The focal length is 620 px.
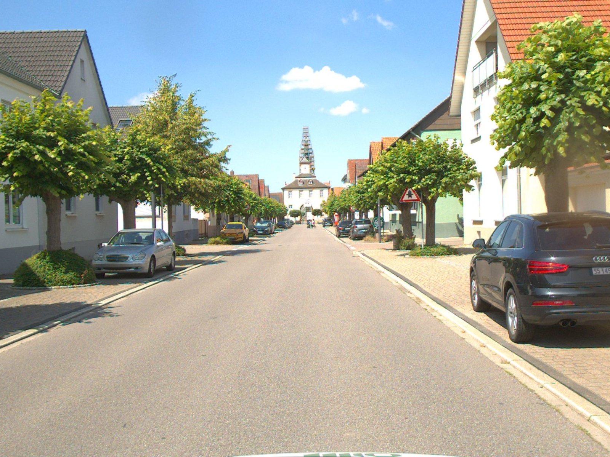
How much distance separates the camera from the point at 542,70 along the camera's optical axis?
35.0ft

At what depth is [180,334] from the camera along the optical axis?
891cm

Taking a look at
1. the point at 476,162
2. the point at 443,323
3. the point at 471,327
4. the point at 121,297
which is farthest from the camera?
the point at 476,162

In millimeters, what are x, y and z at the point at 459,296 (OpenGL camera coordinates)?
(3116, -1302, -12316)

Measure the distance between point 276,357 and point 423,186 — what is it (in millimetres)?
17361

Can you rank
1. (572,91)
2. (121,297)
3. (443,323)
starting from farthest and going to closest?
(121,297) > (572,91) > (443,323)

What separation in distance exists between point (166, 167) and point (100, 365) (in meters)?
17.1

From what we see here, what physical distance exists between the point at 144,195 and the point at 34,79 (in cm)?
633

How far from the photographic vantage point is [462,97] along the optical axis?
1226 inches

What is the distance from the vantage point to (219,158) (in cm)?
3014

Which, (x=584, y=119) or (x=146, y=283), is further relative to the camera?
(x=146, y=283)

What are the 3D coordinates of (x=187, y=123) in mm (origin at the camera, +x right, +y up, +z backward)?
(-5524, 4691, -29020)

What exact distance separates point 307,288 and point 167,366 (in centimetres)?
760

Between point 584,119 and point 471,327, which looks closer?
point 471,327

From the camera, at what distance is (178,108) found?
2953 cm

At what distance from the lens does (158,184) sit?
23609 millimetres

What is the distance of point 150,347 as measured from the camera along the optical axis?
797 cm

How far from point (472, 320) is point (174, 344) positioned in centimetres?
453

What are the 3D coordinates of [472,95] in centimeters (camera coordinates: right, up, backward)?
(803, 610, -2929)

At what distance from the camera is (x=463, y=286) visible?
13922mm

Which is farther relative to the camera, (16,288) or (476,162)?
(476,162)

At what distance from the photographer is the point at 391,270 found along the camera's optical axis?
18.7 metres

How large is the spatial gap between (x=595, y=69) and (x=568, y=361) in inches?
232
